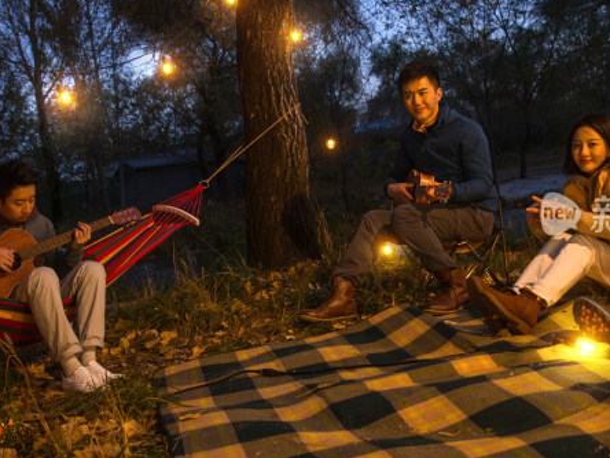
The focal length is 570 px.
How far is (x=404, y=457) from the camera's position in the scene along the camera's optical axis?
4.95 feet

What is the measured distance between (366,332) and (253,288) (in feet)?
3.10

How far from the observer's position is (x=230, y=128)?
48.5 ft

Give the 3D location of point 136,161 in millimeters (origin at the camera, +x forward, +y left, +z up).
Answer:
(18711, 5609, 2247)

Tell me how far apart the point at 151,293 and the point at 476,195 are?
1854mm

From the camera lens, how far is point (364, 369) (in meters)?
2.18

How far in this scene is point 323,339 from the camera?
254 cm

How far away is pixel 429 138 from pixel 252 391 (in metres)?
1.59

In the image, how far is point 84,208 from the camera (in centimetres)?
1318

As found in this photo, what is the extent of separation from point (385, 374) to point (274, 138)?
2.02 m

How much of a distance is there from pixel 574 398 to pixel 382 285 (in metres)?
1.49

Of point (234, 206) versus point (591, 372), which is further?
point (234, 206)

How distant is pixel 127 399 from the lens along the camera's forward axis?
2040 millimetres

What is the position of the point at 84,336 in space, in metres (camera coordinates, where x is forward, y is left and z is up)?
(2.28, 0.89, -0.43)

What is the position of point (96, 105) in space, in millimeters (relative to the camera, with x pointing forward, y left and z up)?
(10677, 3973, 2361)

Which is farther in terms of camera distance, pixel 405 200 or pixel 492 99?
pixel 492 99

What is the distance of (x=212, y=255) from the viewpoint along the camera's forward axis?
7.25 metres

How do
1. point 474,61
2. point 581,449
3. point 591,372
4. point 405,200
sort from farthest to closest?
point 474,61 > point 405,200 > point 591,372 > point 581,449

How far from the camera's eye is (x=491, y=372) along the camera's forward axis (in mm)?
1983

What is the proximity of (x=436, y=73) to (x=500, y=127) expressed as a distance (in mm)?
13461

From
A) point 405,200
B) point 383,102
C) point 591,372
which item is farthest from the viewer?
point 383,102

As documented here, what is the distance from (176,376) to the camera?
2.26 meters

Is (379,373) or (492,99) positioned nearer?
(379,373)
